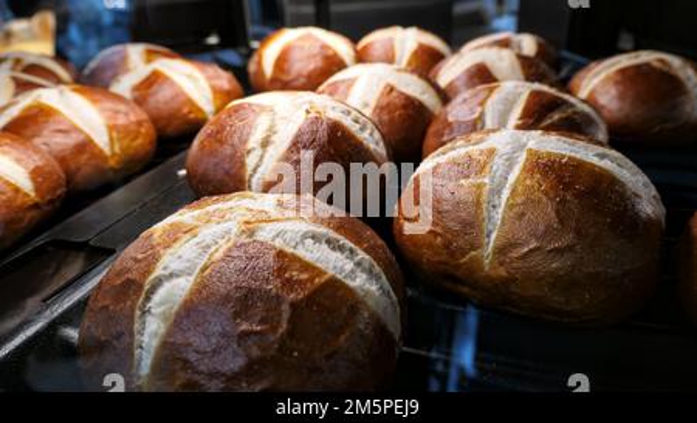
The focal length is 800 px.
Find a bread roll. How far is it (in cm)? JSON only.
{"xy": [247, 301], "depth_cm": 24.7}
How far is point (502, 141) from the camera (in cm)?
31.0
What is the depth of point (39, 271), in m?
0.336
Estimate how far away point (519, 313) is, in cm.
29.6
